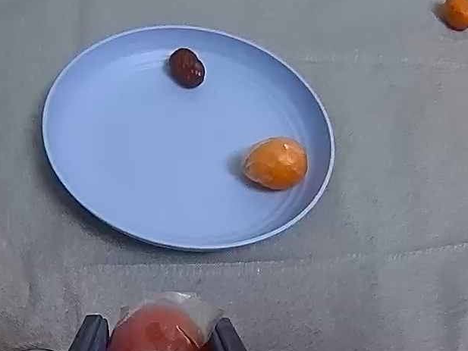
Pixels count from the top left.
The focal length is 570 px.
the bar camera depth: Not in frame.
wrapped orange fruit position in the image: column 274, row 163
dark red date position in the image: column 187, row 67
